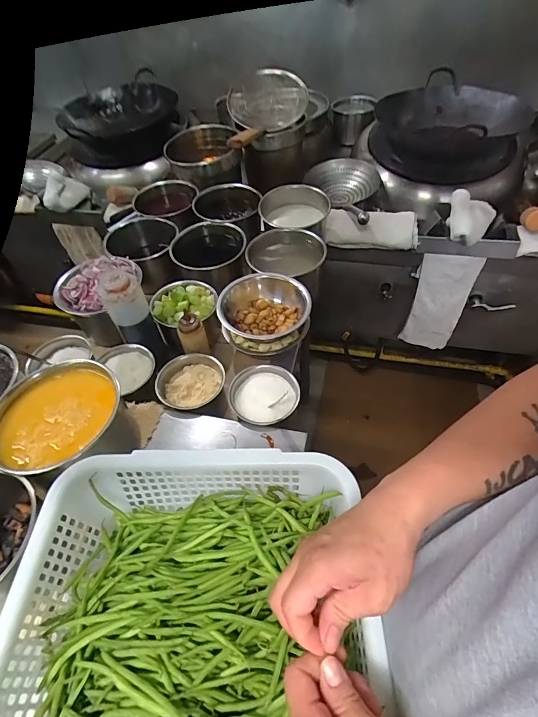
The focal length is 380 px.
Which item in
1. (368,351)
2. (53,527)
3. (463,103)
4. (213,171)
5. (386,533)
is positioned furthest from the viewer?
(368,351)

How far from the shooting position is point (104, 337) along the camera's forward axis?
820mm

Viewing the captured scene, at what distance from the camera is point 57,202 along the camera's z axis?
113.7 cm

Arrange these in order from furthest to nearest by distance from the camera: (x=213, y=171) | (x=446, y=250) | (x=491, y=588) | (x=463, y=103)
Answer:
(x=463, y=103)
(x=213, y=171)
(x=446, y=250)
(x=491, y=588)

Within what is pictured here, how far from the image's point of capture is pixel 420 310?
1.143 meters

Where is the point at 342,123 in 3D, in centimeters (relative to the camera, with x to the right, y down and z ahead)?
(27.7, -88.1, 142.5)

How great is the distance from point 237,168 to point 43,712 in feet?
3.905

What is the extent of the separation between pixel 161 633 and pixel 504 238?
3.460 ft

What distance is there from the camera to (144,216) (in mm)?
940

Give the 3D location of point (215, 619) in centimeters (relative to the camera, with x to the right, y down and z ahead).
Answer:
(-5.2, 25.1, 36.6)

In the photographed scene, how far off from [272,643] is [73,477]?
0.890 ft

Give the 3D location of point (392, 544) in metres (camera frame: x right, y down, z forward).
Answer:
(0.096, 0.144, 0.294)

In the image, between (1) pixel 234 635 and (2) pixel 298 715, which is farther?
(1) pixel 234 635

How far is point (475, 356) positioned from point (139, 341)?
1.278 metres

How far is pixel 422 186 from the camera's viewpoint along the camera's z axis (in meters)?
1.082

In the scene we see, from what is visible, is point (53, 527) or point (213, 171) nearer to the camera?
point (53, 527)

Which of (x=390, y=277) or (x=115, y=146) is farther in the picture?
(x=115, y=146)

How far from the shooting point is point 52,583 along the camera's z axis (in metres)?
0.399

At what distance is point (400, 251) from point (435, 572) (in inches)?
34.22

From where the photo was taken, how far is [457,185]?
1.088m

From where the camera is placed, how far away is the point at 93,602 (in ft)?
1.340

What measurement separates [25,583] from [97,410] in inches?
8.24

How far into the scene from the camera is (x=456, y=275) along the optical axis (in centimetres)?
103.2
